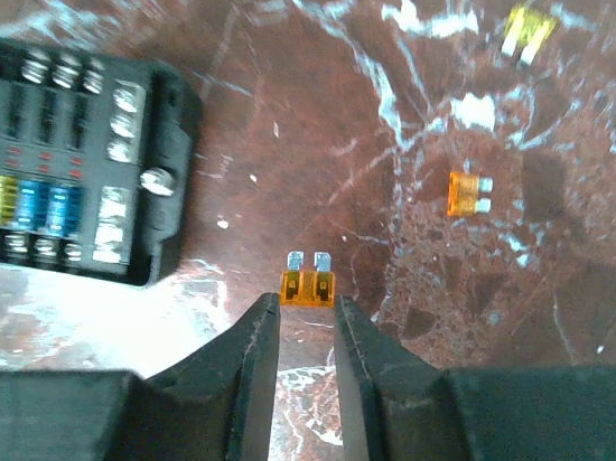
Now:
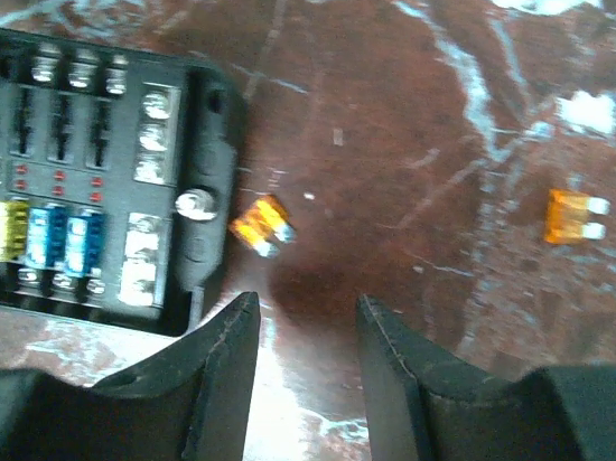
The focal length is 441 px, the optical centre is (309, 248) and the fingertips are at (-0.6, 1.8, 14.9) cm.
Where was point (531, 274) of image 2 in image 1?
[436, 242]
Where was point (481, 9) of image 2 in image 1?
[388, 30]
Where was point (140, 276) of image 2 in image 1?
[110, 238]
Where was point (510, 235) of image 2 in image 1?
[418, 210]
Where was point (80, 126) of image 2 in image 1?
[62, 116]
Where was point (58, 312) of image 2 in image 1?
[41, 268]
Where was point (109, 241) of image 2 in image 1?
[85, 209]
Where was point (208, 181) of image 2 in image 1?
[168, 163]
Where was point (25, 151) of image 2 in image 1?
[16, 136]
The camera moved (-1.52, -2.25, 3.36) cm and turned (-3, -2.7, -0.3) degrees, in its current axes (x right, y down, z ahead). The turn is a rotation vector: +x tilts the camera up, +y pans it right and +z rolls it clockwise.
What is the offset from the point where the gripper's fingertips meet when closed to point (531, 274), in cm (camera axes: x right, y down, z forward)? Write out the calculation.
Match in image 1: (436, 242)
Lens distortion: small
With the camera's turn undone = (436, 242) rotated by (3, 2.7, 0.3) degrees = (459, 219)
Shift in x = 459 − 531 = -72 px
Pixels from centre = 459 − 309 = 150 px
Depth = (focal length × move right − pixels from centre × move ahead) ÷ shift = (441 × (-1.52) − 150 × 3.36) ÷ (-72) = (-670.32 − 504) ÷ (-72) = -1174.32 ÷ (-72) = 16.3 cm
Right of the camera = (x − centre x) × depth ÷ focal length = (531 − 309) × 16.3 ÷ 441 = 8.2 cm
Down from the camera = (y − centre y) × depth ÷ focal length = (274 − 248) × 16.3 ÷ 441 = 1.0 cm
From the fingertips = (right, down, depth) − fingertips = (8.2, 1.0, 16.3) − (-0.6, 1.8, 14.9) = (8.8, -0.8, 1.4) cm
Is that point where the fingertips would close? no
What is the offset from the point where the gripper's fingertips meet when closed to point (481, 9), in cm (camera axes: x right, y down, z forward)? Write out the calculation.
Match in image 1: (388, 30)
Lens distortion: small
With the camera's turn undone = (388, 30) rotated by (3, 2.7, 0.3) degrees = (413, -1)
Shift in x = 413 − 481 = -68 px
Pixels from centre = 413 − 309 = 104 px
Depth = (focal length × move right − pixels from centre × move ahead) ÷ shift = (441 × (-1.52) − 104 × 3.36) ÷ (-68) = (-670.32 − 349.44) ÷ (-68) = -1019.76 ÷ (-68) = 15.0 cm
Right of the camera ≈ 5.9 cm
Down from the camera ≈ -8.3 cm
From the fingertips = (right, down, depth) − fingertips = (5.9, -8.3, 15.0) − (-0.6, 1.8, 14.9) = (6.5, -10.1, 0.1) cm
Is that point where the fingertips would close? no
